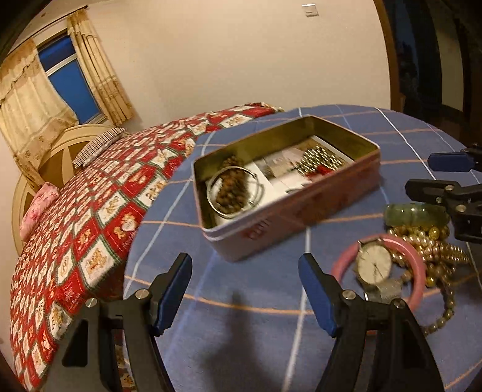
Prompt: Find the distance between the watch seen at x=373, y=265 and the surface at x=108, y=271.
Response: 358mm

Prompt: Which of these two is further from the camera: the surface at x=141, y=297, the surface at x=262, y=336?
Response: The surface at x=262, y=336

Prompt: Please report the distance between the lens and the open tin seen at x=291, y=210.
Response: 155mm

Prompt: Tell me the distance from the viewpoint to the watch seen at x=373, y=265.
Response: 100mm

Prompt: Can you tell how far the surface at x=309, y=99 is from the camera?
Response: 1208mm

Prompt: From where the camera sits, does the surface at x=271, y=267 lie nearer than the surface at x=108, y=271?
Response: Yes

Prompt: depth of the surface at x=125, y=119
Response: 1724mm

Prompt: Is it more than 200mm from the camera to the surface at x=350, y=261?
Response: No

